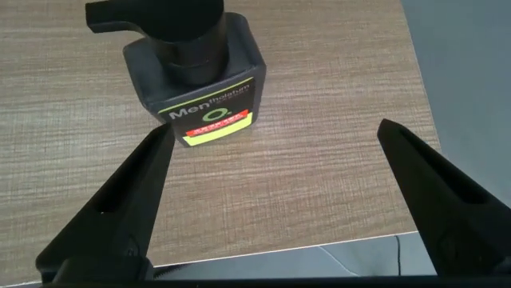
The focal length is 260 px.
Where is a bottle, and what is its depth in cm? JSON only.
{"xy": [196, 64], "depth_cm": 10.2}
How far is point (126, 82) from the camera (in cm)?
21.5
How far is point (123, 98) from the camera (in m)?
0.213
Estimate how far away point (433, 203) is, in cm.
8.1
